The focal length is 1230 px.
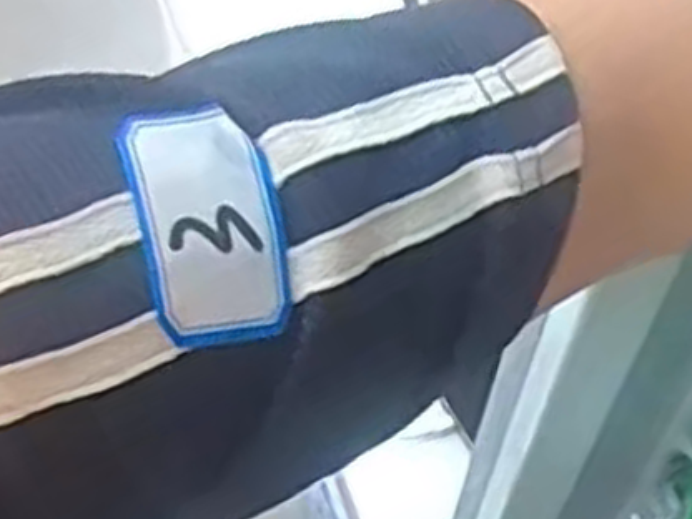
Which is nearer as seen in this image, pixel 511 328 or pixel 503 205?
pixel 503 205

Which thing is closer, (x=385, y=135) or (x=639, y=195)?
(x=385, y=135)

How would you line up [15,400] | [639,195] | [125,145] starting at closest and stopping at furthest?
[15,400]
[125,145]
[639,195]

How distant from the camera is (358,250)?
23.8 cm

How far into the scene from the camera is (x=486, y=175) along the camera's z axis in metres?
0.253

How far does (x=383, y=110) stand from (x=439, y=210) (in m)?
0.023

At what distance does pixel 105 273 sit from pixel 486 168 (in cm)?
8.0

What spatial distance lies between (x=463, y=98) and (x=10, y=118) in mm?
92

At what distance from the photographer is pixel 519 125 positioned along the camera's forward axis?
25.7 cm

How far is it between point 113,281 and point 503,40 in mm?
98

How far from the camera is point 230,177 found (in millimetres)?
239

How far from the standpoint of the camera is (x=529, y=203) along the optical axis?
0.259 metres

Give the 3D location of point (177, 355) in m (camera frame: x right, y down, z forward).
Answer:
(-0.031, 0.018, 0.229)

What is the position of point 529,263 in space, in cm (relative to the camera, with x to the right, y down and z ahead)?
(4.1, 0.1, 27.2)

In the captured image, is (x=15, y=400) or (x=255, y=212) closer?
(x=15, y=400)

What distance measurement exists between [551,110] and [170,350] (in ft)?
0.311

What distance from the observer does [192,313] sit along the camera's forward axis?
0.753 feet

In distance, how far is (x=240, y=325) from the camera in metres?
0.234

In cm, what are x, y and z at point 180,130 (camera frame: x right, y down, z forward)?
(-3.2, -2.5, 24.1)

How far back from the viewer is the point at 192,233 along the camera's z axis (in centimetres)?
23.1

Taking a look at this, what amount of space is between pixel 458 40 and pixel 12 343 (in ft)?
0.368

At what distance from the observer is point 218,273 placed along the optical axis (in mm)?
232

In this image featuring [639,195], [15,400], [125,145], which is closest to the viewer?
[15,400]
